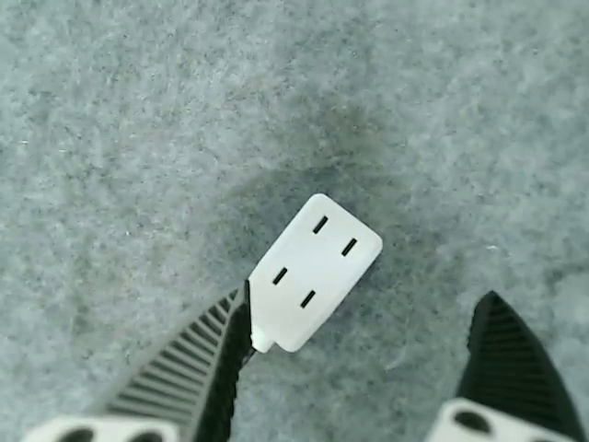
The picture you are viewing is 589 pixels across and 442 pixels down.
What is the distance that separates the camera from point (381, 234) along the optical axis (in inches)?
6.18

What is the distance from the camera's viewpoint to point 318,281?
0.452 ft

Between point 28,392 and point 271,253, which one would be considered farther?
point 28,392

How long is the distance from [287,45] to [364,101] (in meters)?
0.04

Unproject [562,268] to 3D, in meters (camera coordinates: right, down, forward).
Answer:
(0.095, 0.016, 0.146)

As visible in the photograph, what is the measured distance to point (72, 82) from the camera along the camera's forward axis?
0.601ft

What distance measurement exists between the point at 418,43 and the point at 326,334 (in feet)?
0.39

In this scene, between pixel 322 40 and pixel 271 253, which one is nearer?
pixel 271 253

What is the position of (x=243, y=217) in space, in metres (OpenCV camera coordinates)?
(-0.020, -0.002, 0.164)

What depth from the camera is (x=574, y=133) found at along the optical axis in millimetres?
151

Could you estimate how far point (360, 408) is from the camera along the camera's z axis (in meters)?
0.15

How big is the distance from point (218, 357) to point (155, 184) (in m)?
0.10

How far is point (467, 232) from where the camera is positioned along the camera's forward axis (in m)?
0.15

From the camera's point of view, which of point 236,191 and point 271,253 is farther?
point 236,191

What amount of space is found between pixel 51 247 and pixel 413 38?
6.66 inches

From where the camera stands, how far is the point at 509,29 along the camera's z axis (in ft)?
0.52

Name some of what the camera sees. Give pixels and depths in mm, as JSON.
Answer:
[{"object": "outlet socket", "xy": [313, 271], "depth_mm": 139}]

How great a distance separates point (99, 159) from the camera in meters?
0.17
